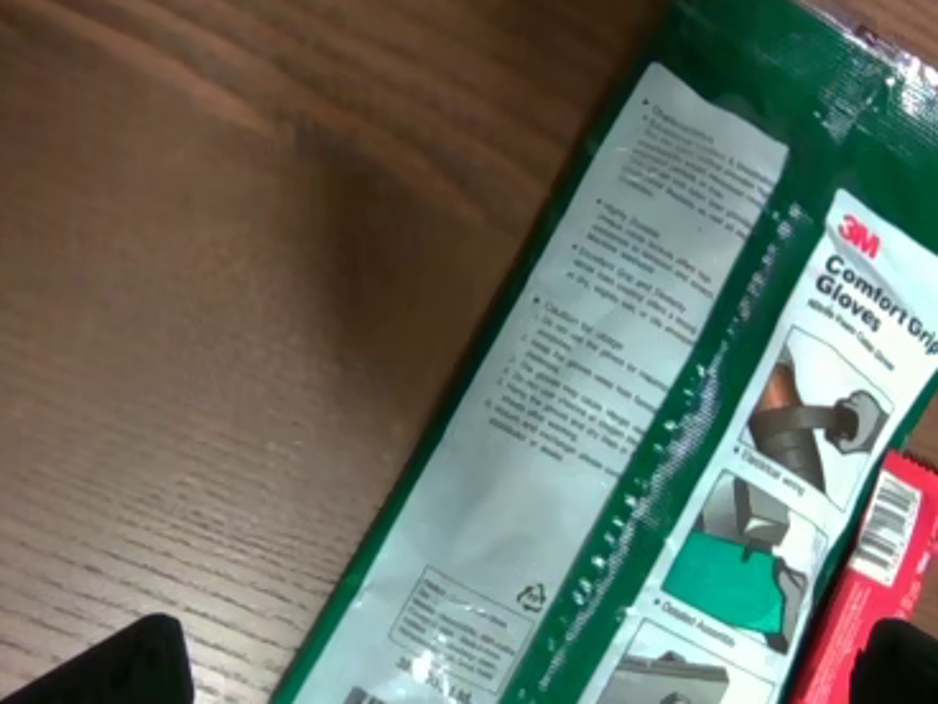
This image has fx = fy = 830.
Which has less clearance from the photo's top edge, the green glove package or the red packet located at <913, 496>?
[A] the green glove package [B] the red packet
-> [A] the green glove package
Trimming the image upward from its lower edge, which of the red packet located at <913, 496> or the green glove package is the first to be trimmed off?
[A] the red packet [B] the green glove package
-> [A] the red packet
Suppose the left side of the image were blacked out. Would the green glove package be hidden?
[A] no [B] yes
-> [A] no
